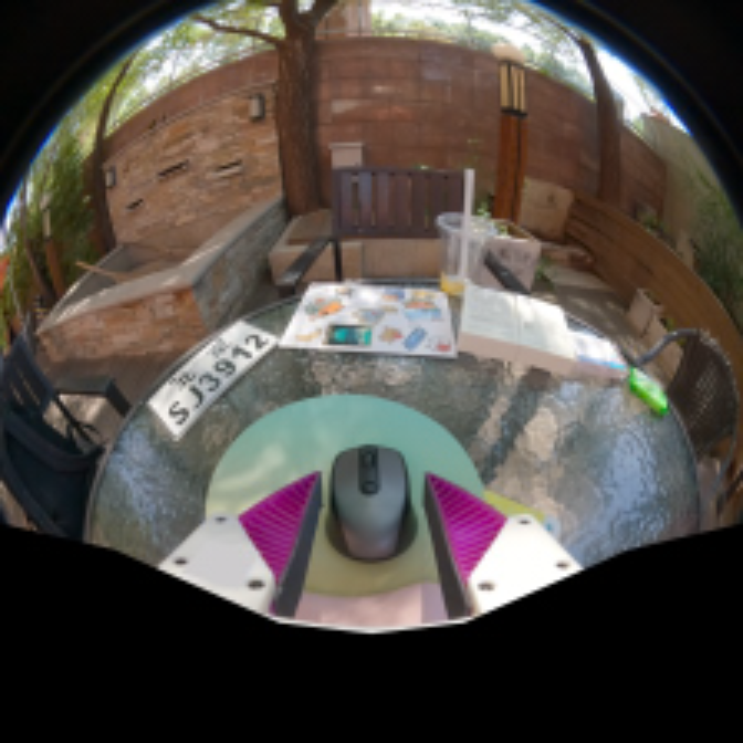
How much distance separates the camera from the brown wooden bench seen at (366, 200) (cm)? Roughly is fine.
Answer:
89 centimeters.
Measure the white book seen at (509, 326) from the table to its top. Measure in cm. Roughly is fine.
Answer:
3 centimeters.
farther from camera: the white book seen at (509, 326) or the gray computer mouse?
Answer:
The white book.
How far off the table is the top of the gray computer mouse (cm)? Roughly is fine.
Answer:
5 centimeters.
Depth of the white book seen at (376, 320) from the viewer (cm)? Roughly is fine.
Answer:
37 centimeters.
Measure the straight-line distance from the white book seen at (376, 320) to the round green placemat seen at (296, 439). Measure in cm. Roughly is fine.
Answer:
19 centimeters.
